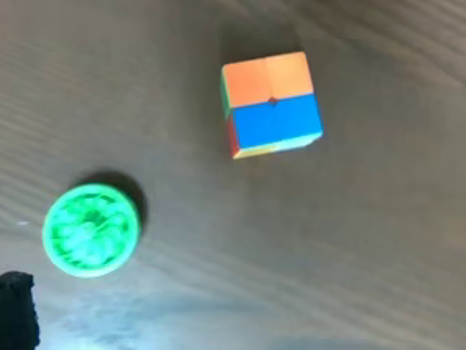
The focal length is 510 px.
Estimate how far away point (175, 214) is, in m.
0.317
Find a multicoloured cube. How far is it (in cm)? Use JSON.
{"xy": [269, 99], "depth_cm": 28.7}
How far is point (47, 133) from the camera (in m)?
0.314
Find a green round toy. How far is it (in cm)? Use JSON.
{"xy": [91, 221], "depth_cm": 28.6}
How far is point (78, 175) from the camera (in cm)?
31.2
